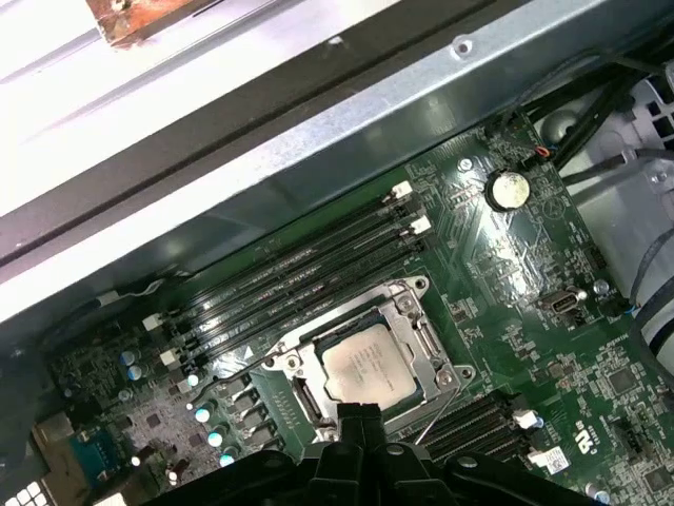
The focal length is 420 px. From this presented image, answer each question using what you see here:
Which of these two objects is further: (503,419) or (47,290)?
(503,419)

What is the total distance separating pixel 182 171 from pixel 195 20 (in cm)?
22.2

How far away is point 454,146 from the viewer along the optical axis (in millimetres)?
230

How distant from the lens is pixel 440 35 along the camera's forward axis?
0.266 feet

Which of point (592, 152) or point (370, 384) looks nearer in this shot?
point (370, 384)

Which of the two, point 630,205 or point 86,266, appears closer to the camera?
point 86,266

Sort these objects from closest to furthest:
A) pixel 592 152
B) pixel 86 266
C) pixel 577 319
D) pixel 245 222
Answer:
pixel 86 266 → pixel 245 222 → pixel 577 319 → pixel 592 152

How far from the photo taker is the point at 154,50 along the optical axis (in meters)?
0.255

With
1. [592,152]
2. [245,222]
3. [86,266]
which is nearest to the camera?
[86,266]

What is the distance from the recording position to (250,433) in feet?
0.760

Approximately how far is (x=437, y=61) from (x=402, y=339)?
0.165m

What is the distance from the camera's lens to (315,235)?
0.754ft

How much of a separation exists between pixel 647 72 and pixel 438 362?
0.624 ft

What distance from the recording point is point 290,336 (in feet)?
0.759

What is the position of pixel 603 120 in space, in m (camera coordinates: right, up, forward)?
(0.153, 0.077, 0.234)

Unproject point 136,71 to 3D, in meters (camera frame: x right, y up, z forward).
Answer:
(-0.123, 0.115, 0.256)

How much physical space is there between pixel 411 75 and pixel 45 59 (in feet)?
0.902

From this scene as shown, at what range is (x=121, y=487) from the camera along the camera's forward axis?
211 mm

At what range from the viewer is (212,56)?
10.10 inches

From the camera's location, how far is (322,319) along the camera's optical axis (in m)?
0.230

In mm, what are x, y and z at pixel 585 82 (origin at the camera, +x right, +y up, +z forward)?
(147, 103, 243)

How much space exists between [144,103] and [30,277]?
0.683 ft

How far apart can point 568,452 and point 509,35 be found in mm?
234
